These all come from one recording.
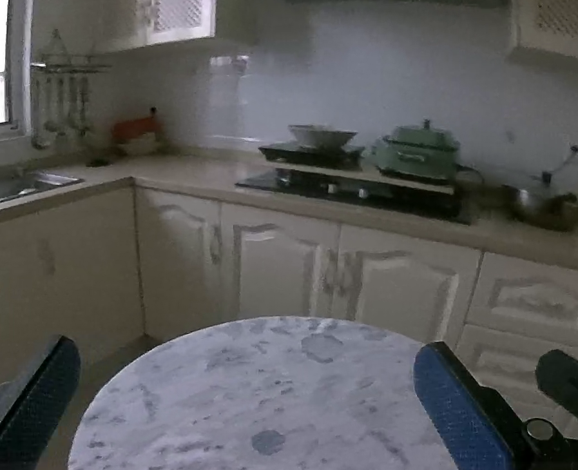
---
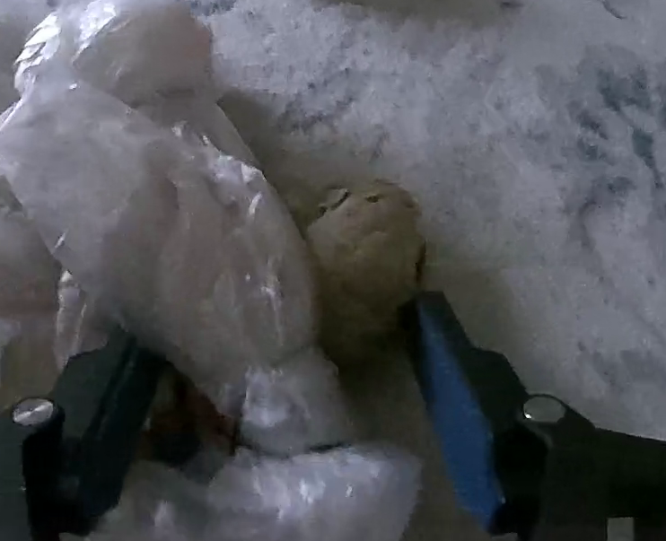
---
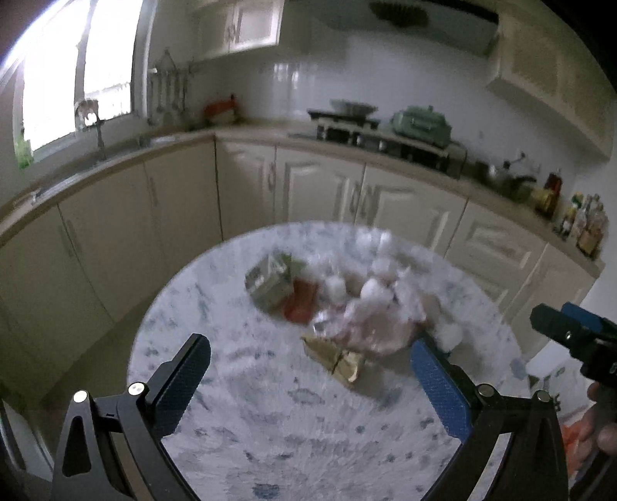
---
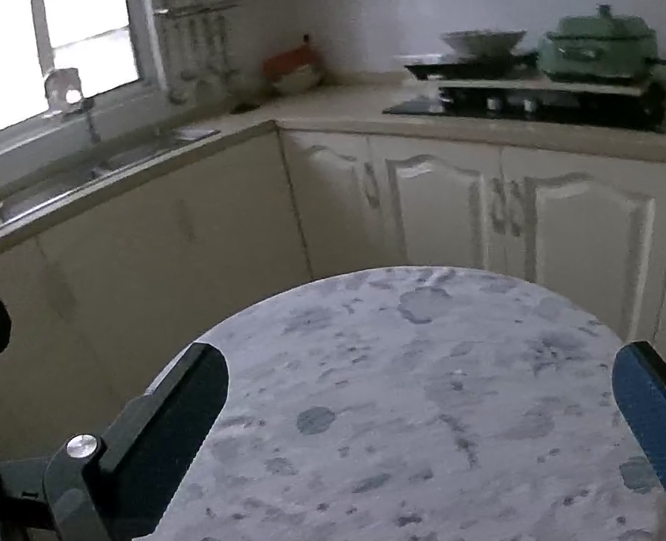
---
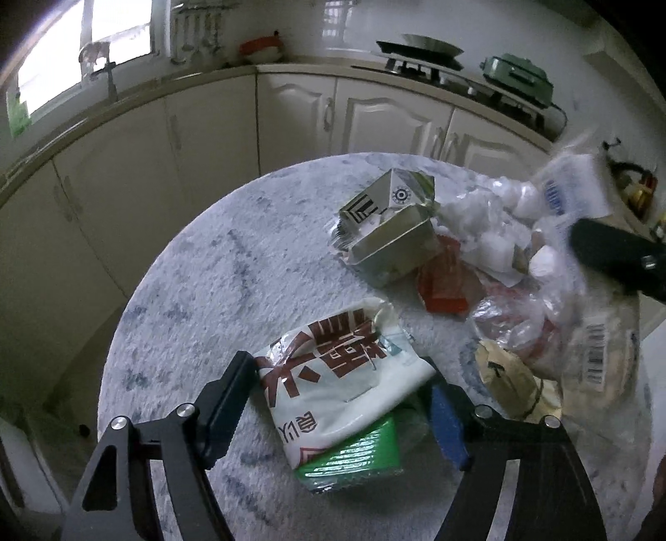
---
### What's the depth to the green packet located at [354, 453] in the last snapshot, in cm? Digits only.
10

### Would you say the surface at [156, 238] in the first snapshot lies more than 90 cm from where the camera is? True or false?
true

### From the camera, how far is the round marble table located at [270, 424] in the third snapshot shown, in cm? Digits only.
23

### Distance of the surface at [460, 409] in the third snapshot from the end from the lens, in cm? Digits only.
7

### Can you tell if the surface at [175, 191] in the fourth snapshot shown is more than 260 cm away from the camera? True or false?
false

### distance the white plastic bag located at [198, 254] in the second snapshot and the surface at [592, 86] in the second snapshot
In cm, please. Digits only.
13

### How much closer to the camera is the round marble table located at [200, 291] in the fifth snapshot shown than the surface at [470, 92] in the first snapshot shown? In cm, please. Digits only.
134

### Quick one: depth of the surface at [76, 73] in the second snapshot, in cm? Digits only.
11

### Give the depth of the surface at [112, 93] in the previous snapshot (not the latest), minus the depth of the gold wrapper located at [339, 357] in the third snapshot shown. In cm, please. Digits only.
136

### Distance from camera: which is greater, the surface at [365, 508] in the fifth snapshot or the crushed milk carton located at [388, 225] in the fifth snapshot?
crushed milk carton located at [388, 225] in the fifth snapshot

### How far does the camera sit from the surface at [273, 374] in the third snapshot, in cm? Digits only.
28

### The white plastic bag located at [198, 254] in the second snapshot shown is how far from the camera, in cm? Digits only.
10

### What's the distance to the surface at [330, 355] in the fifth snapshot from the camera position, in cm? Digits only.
13

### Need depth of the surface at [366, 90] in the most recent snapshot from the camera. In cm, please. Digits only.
69

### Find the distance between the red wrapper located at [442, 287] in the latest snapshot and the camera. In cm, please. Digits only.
18

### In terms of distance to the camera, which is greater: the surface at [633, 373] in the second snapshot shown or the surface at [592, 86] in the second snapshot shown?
surface at [592, 86] in the second snapshot shown

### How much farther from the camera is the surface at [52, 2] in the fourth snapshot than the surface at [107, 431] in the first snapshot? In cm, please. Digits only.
102

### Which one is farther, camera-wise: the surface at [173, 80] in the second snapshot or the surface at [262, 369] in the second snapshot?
surface at [173, 80] in the second snapshot

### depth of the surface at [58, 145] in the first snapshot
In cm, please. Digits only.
175

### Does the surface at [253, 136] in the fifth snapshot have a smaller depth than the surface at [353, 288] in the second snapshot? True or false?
false

